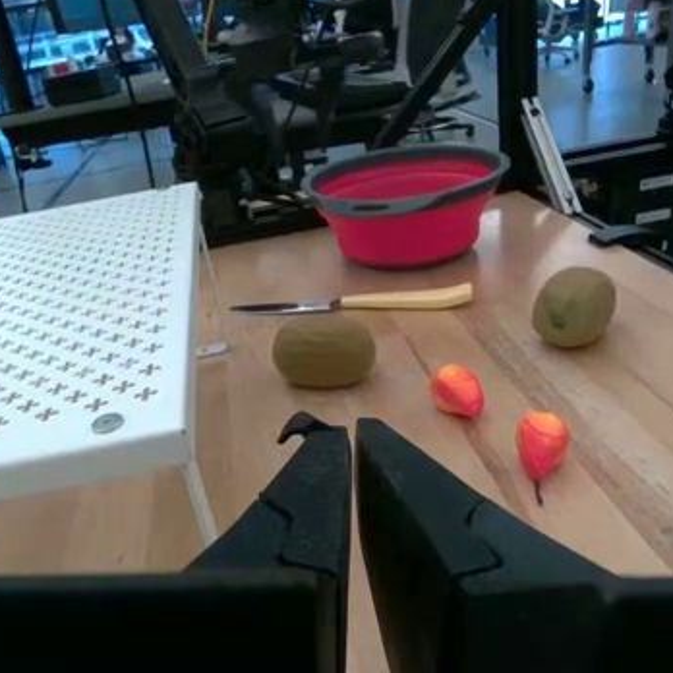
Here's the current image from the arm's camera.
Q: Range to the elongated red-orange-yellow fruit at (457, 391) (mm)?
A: 379 millimetres
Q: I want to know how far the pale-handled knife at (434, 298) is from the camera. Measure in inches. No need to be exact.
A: 20 inches
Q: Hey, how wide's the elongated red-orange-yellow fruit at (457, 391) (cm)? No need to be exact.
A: 3 centimetres
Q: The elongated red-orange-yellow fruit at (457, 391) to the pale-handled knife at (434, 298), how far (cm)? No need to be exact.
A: 15 centimetres
